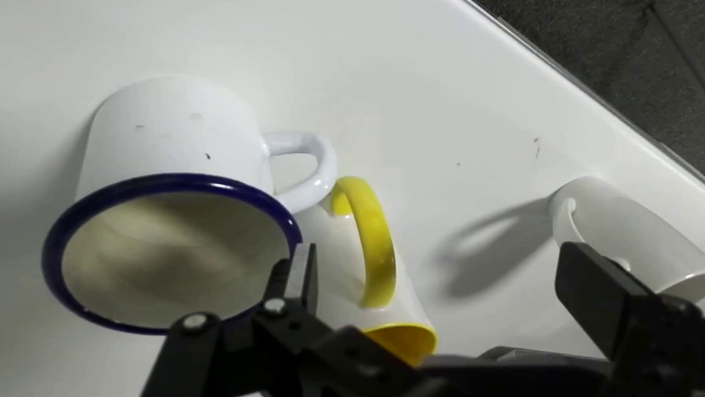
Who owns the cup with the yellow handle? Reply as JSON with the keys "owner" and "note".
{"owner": null, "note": "The photo can't show who owns the cup."}

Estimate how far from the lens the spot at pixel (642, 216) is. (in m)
The camera is 0.301 m from the spot at pixel (642, 216).

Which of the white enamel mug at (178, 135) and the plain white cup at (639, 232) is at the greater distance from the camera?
The farther one is the plain white cup.

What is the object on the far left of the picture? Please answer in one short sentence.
It is a white mug with a dark blue rim.

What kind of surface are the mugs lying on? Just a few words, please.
A smooth white surface

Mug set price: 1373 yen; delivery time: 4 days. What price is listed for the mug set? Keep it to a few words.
1373 yen

